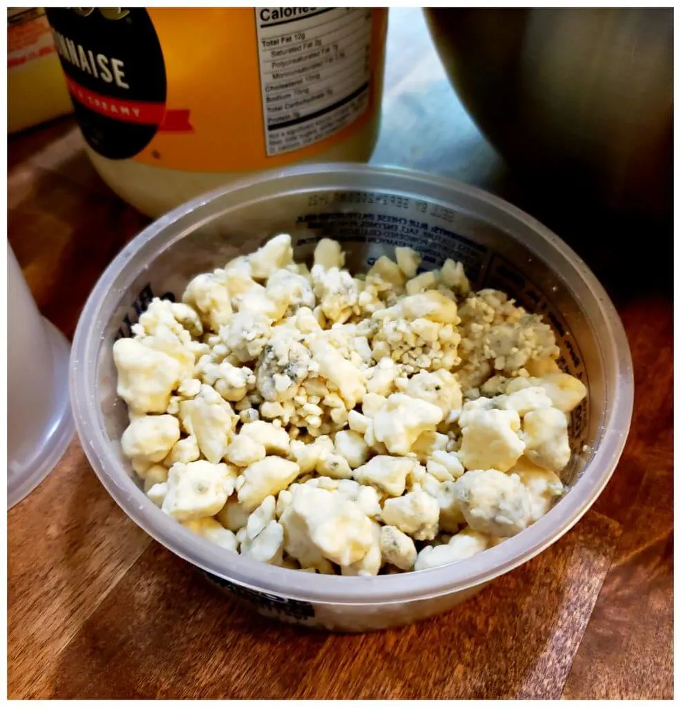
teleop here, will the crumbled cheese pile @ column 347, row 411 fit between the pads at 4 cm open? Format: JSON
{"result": false}
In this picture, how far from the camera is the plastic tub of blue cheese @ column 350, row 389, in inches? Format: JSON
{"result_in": 9.3}
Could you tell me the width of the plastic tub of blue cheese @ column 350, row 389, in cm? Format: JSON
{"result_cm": 12.1}
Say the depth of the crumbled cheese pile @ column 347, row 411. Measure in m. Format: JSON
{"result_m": 0.237}
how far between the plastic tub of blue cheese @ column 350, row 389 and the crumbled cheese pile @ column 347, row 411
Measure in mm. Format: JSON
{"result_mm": 5}
